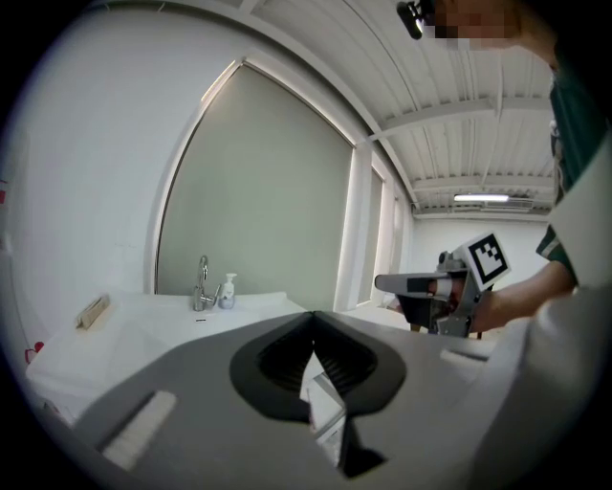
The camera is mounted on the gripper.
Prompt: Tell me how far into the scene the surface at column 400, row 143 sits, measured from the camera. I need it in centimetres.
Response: 165.3 centimetres.

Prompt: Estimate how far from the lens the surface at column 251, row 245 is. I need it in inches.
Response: 34.6 inches.

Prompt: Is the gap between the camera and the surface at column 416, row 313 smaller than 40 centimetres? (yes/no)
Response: Yes.

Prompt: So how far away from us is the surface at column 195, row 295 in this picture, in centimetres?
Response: 50.2 centimetres.

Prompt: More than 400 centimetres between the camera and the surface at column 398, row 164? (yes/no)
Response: No.

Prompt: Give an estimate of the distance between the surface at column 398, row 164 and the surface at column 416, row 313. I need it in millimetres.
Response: 2515 millimetres.

